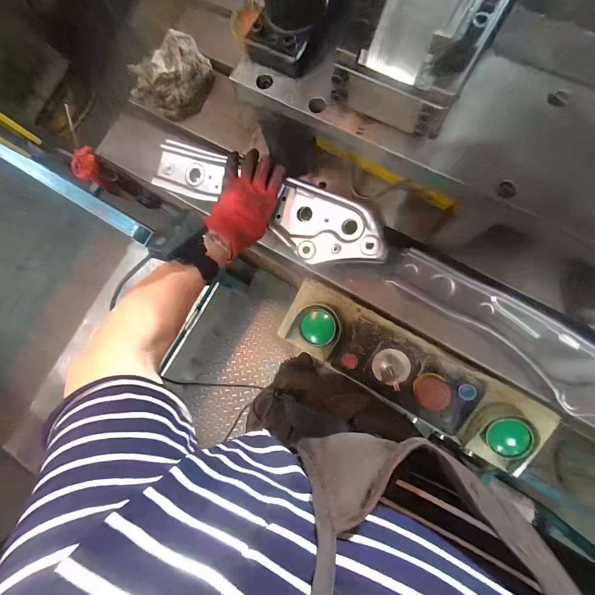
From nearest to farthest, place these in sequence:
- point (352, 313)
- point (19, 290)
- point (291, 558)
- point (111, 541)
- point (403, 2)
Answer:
point (111, 541)
point (291, 558)
point (403, 2)
point (352, 313)
point (19, 290)

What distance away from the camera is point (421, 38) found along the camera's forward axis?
279 millimetres

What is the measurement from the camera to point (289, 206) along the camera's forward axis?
49.0 cm

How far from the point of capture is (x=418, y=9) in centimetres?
26.9

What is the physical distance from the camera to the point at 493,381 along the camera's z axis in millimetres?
522

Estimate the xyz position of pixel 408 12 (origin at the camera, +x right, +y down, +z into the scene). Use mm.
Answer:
(102, -261, 273)

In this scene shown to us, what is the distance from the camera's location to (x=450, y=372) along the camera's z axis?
53.8cm

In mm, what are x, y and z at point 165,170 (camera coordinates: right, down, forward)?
(-247, -237, 555)

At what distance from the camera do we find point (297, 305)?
59.2 centimetres

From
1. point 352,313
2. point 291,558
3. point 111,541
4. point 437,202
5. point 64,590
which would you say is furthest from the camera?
point 352,313

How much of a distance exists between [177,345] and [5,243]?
675 mm

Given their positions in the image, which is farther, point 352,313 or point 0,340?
point 0,340

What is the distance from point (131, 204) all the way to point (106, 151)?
133 millimetres

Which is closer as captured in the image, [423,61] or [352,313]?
[423,61]

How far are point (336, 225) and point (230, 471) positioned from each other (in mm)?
363

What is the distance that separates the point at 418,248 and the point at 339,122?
10.37 inches

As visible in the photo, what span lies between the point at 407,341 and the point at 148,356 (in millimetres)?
439

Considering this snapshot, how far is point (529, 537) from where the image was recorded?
213 millimetres

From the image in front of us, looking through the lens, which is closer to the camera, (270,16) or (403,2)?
(403,2)

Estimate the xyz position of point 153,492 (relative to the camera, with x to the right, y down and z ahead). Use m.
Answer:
(-0.080, 0.109, 0.166)

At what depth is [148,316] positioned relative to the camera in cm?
32.5

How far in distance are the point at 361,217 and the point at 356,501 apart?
1.205ft

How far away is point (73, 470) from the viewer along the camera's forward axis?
0.586 feet
